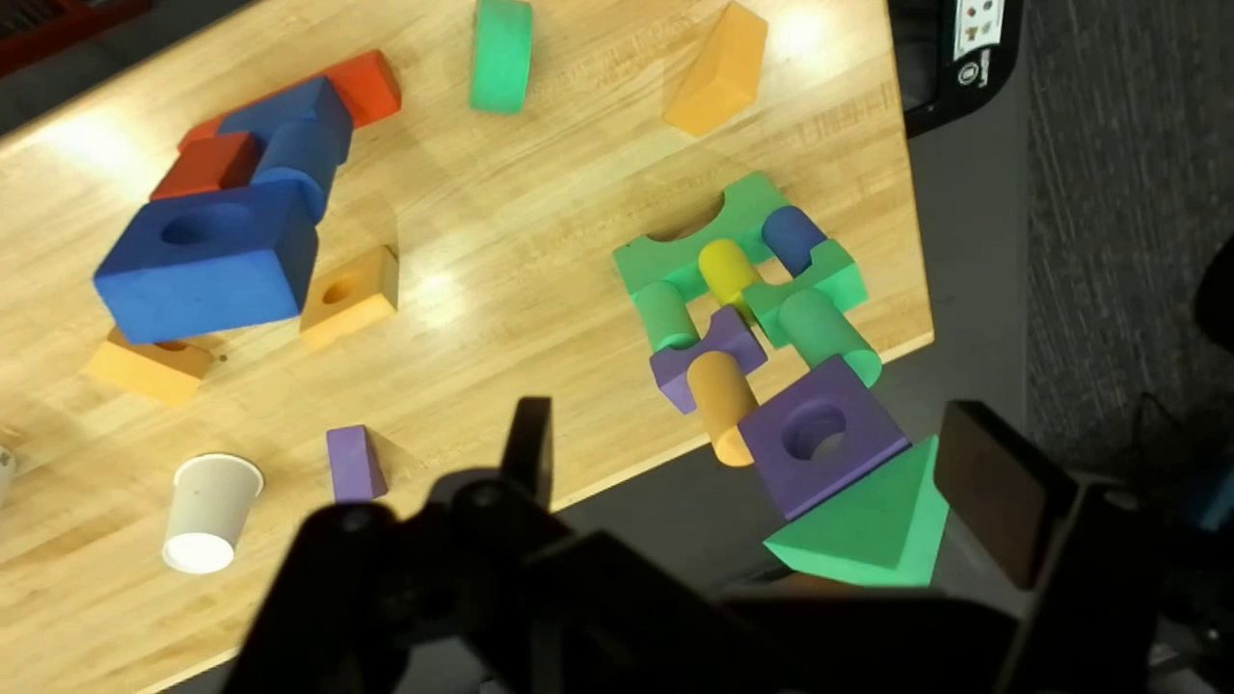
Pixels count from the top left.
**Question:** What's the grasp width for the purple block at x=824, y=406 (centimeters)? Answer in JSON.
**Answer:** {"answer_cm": 7.5}

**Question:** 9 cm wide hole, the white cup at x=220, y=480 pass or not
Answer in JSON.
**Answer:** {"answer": true}

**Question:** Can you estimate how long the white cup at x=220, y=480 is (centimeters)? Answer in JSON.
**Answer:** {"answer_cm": 11.1}

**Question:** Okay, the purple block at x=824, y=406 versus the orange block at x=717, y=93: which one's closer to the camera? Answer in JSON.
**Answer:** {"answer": "purple block"}

